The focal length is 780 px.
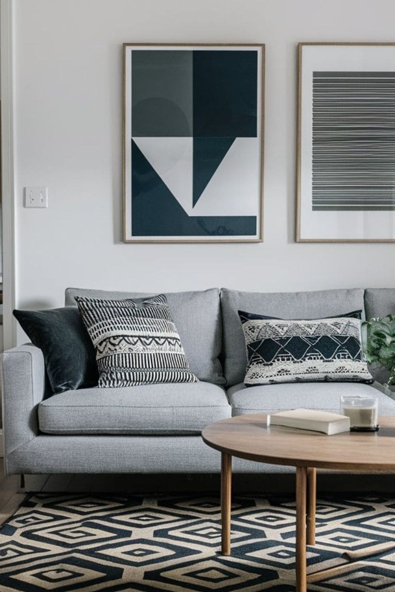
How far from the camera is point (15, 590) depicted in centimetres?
222

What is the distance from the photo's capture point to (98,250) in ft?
13.2

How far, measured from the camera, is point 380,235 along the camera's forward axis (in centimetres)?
402

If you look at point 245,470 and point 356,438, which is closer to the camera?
point 356,438

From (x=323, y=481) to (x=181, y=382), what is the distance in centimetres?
77

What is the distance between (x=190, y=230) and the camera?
4.00m

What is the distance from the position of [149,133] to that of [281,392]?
1.57m

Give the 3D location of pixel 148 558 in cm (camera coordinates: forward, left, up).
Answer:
(248, 16, -83)

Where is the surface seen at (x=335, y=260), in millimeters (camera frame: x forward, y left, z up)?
(4040, -713, 180)

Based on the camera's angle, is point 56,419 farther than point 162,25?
No

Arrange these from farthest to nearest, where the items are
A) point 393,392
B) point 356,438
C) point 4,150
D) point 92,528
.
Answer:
1. point 4,150
2. point 393,392
3. point 92,528
4. point 356,438

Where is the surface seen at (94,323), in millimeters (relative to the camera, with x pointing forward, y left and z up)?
(3377, 443, -120)

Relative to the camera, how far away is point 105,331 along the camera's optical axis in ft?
11.0

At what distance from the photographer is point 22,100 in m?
4.00

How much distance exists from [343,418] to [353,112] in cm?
212

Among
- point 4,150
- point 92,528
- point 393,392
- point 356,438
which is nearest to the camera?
point 356,438

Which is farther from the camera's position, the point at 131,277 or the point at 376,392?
the point at 131,277

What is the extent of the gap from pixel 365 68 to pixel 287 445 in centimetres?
248

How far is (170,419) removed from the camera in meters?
3.02

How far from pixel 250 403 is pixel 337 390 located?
1.21ft

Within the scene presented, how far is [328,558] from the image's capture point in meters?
2.48

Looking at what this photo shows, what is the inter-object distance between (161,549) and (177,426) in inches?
22.5

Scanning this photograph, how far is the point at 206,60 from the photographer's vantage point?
3985mm
